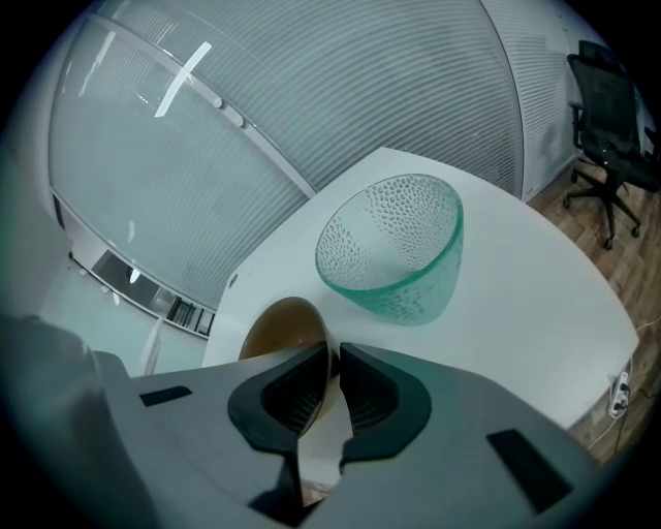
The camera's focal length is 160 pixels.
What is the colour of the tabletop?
White.
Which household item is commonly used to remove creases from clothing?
An iron.
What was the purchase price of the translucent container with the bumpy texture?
Cannot be determined from the photo.
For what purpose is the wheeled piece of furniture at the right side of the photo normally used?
Sitting at a desk.
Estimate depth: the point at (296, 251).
approximately 332 mm
